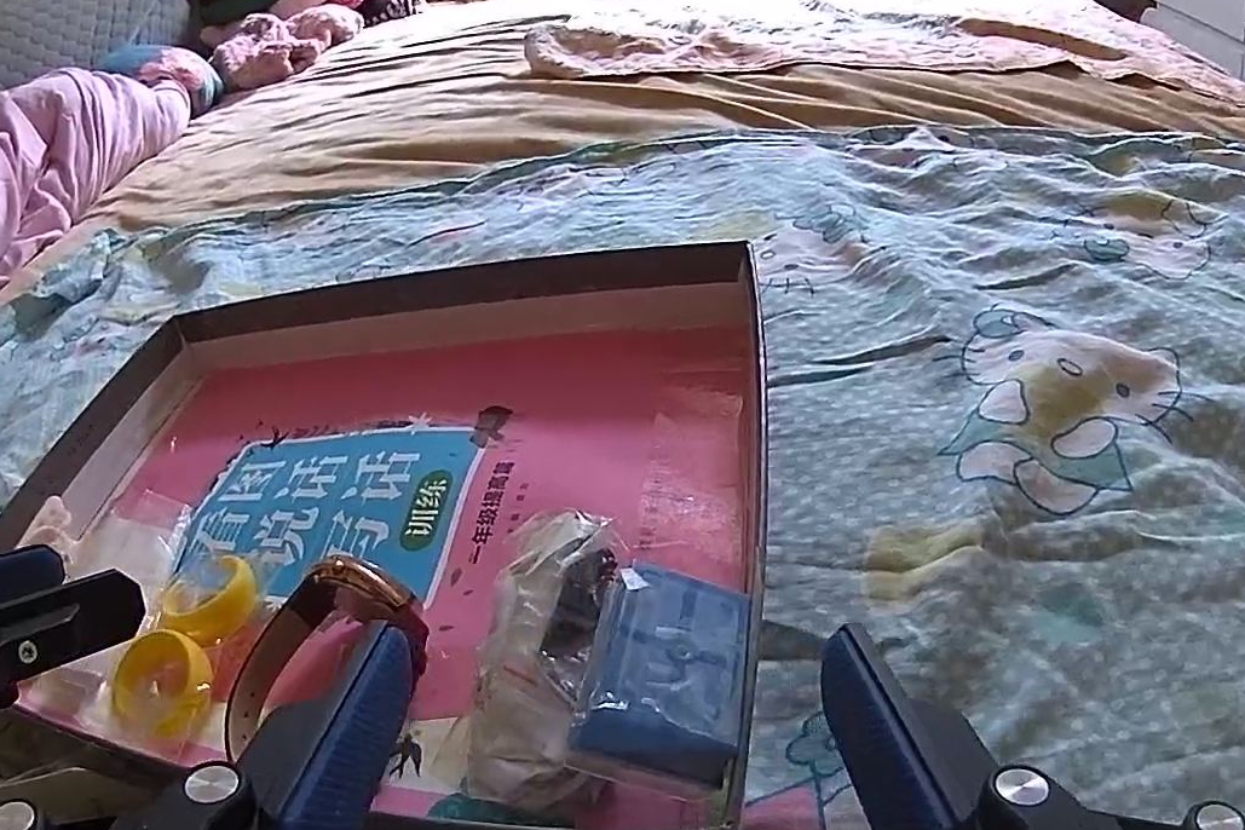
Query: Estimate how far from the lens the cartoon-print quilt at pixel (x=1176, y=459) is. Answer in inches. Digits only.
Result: 7.7
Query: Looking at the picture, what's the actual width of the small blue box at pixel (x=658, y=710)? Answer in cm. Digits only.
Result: 3.0
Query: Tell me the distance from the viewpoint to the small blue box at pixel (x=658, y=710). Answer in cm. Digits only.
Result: 13.1
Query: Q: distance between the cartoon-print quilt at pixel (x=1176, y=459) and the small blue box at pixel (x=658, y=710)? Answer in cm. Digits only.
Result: 19.5
